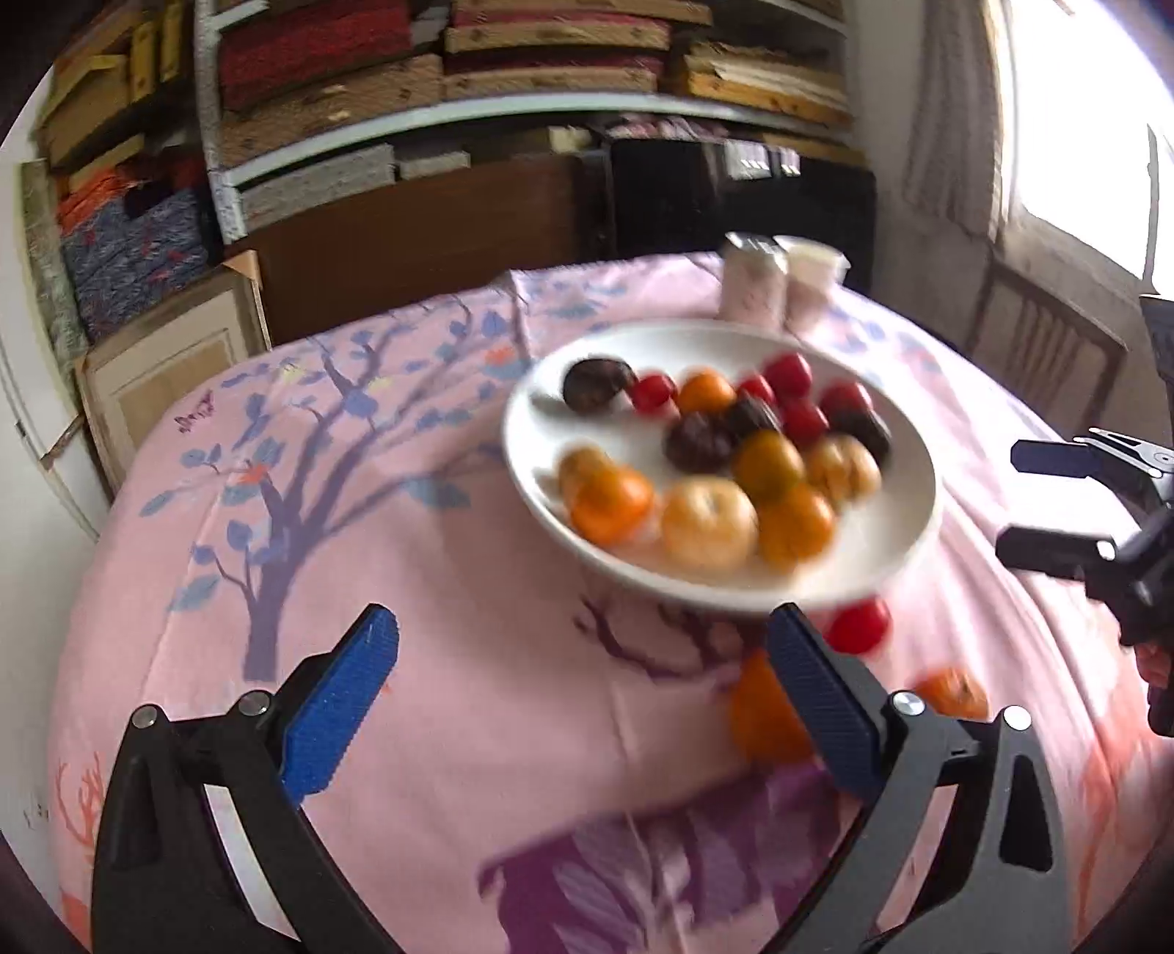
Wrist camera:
Q1. Would a block dropped immediately to the image-left of the paper cup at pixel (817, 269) crowd the space between the paper cup and the dark brown wrinkled fruit at pixel (593, 382)?
A1. yes

Q2. Is a rightward move in the image the correct choice for getting from the paper cup to the dark brown wrinkled fruit at pixel (593, 382)?
A2. no

